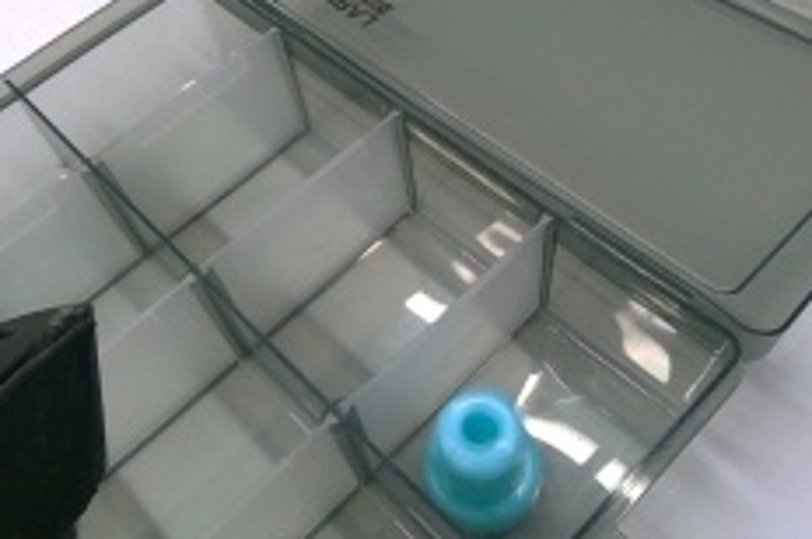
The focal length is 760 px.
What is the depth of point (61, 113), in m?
0.222
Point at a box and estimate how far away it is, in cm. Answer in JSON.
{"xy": [575, 253], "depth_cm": 17.2}
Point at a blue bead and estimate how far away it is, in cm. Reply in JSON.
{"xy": [481, 460], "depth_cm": 14.5}
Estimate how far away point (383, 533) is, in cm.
17.5
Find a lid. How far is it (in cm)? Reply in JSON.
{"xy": [719, 103], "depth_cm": 22.4}
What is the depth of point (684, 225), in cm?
20.2
